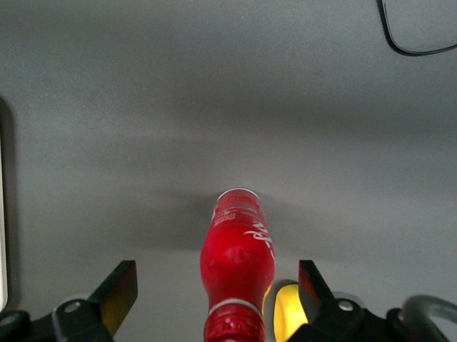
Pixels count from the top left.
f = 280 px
How far apart sideways are the gripper tips and the small glossy red coke bottle, and in what direction? Answer in a sentence. Answer: The side-to-side move that centers the gripper on the small glossy red coke bottle is 1.3 cm to the right.
How much up-down offset separates the small glossy red coke bottle from the TCP's approach line in the tool frame? Answer in a sentence. Answer: In the gripper frame, the small glossy red coke bottle's up/down displacement from the approach line is 0.6 cm up.
